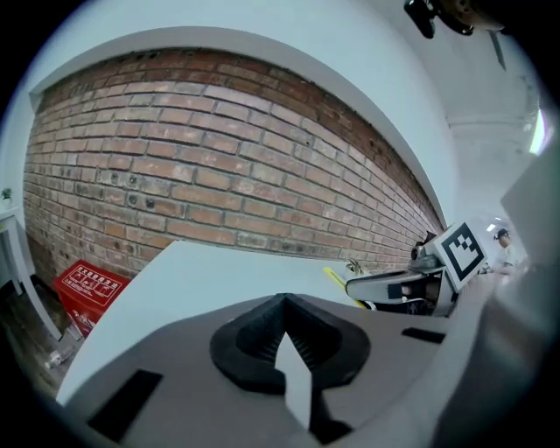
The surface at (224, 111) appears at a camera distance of 32.5 centimeters.
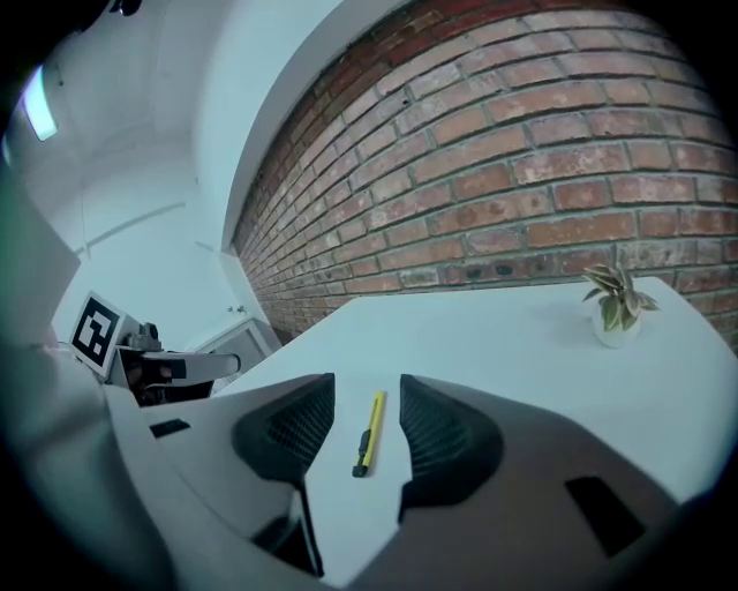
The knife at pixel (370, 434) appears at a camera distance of 14.7 centimeters.
